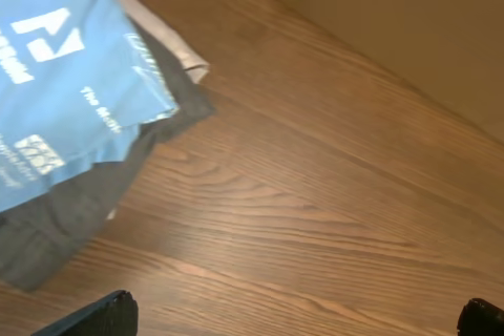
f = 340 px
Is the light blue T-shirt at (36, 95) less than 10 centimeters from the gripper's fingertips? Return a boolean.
False
